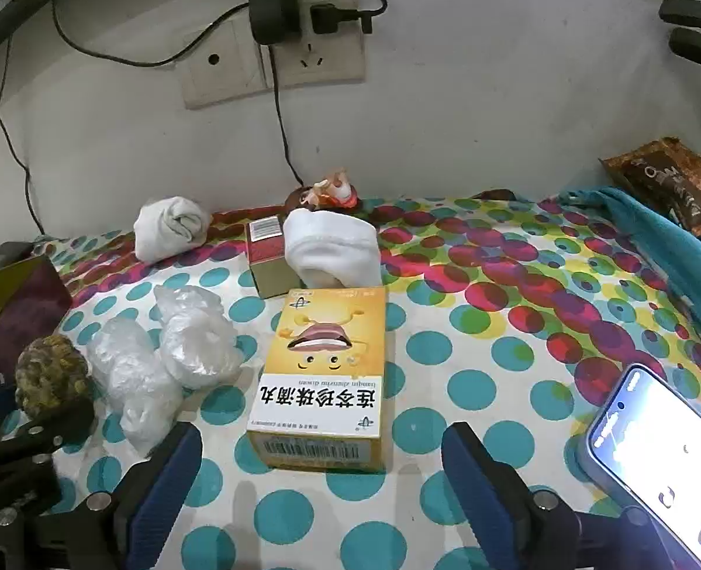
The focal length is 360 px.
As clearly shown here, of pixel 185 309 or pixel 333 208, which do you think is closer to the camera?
pixel 185 309

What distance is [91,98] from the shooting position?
0.28 m

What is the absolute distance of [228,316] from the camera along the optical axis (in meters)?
0.22

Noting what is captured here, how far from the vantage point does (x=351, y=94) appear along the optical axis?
0.28 metres

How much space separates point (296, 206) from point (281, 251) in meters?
0.07

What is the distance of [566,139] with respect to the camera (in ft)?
0.93

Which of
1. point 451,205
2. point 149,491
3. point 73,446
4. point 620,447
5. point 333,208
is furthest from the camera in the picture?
point 451,205

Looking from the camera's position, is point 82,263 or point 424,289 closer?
point 424,289

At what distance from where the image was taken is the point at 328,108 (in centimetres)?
29.4

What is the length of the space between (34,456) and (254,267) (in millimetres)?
161

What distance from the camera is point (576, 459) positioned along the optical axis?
122mm

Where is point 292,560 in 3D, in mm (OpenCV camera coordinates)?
(-20, 101, 103)

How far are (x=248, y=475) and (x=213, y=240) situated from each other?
8.92 inches

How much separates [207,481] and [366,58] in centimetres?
31.9

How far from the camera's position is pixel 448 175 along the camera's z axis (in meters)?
0.32

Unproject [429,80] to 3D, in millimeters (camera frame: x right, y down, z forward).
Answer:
(70, -178, 271)

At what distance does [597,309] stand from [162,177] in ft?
1.35

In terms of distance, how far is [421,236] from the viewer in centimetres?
27.5

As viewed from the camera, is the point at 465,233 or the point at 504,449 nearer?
the point at 504,449

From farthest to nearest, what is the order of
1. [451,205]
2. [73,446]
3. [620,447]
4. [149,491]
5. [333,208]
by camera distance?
1. [451,205]
2. [333,208]
3. [73,446]
4. [620,447]
5. [149,491]

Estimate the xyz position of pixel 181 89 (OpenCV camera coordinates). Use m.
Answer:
(-0.154, -0.193, 0.281)

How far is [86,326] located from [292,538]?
0.23 metres

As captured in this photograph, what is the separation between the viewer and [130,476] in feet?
0.23
